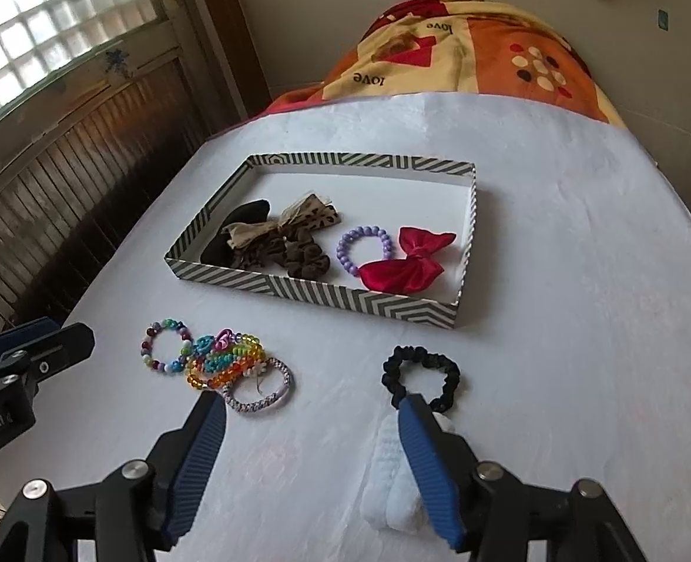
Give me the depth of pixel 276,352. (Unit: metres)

roughly 0.320 m

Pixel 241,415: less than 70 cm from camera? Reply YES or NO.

YES

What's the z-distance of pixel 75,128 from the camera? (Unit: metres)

roughly 0.450 m

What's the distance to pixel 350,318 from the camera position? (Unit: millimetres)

roughly 334 mm

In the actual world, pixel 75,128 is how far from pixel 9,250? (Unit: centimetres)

roughly 23.8 cm

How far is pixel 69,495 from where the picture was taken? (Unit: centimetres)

roughly 5.5 cm

